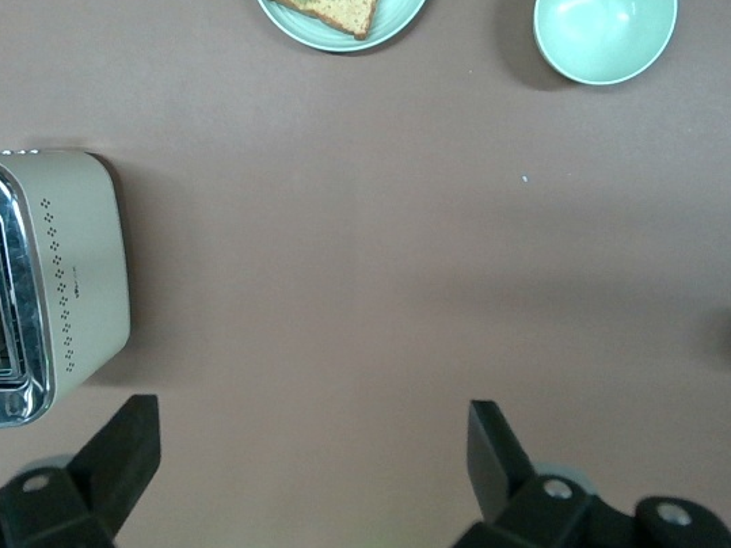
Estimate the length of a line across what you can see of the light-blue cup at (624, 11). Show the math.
Actual span ≈ 13.2 cm
Edges: (535, 11), (676, 11)
Span in pixels = 676 − 535 = 141 px
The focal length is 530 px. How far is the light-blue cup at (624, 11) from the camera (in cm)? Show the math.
Depth = focal length × actual span ÷ span in pixels = 530 × 13.2 ÷ 141 = 49.6 cm
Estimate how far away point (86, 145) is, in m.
0.608
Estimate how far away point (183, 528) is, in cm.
68.8
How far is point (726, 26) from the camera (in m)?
0.547
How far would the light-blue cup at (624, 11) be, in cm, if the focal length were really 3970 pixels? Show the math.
Depth = focal length × actual span ÷ span in pixels = 3970 × 13.2 ÷ 141 = 371.7 cm
